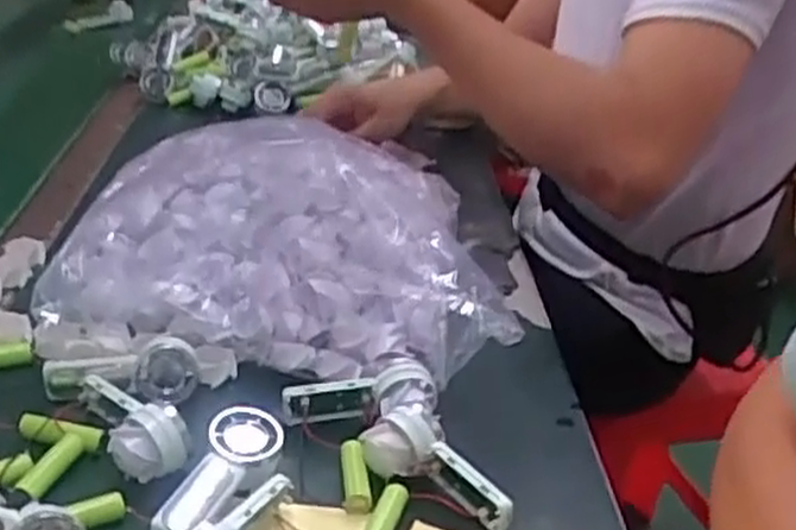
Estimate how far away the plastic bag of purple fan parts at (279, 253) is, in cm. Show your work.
Edge pixels: (57, 253), (523, 335)
Real size ≈ 33.0 cm
Apparent size = √((523 - 57)² + (335 - 253)²) = 473 px
Focal length ≈ 930 px
Depth = focal length · real size / apparent size = 930 · 33.0 / 473 = 64.9 cm
